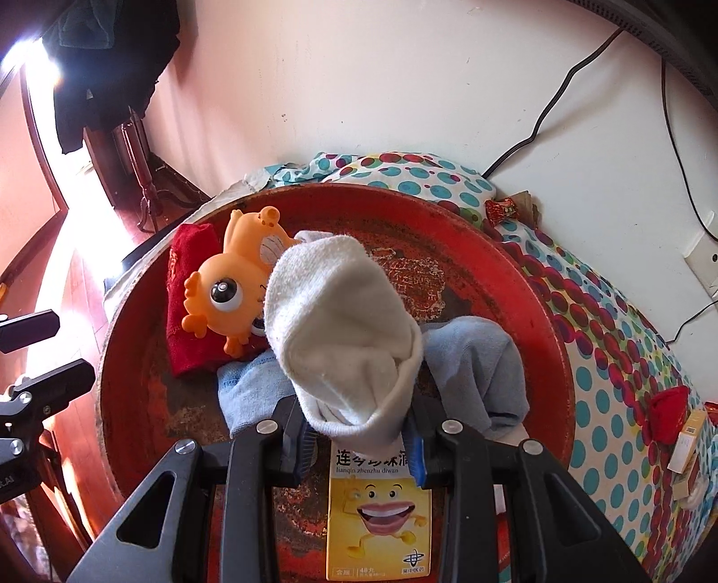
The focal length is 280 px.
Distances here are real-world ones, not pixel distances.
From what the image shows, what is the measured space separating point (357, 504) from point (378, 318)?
9.3 cm

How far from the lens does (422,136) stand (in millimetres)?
341

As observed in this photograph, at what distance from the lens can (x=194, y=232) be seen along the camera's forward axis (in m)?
0.15

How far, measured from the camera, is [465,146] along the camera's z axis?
31.0 cm

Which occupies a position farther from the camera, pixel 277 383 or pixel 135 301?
pixel 135 301

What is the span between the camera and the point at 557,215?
277 mm

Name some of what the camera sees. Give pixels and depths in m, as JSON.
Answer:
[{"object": "yellow box", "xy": [379, 525], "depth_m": 0.099}, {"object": "white sock", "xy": [341, 332], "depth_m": 0.079}, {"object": "red tray", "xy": [530, 314], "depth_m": 0.186}]

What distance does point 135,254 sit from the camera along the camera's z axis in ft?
1.36

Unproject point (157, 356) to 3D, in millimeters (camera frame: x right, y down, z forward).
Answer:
(-151, 39, 166)

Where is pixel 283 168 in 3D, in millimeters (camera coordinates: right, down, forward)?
(-156, -287, 516)

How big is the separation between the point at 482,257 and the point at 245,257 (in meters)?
0.19

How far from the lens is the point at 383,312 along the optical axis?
83 mm

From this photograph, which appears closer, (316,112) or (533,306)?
(533,306)

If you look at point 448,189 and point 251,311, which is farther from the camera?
point 448,189

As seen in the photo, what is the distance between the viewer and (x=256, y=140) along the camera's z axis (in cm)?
59.8

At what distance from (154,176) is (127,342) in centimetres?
189.0

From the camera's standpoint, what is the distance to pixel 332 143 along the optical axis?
457 mm

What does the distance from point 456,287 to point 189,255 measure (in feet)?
0.68
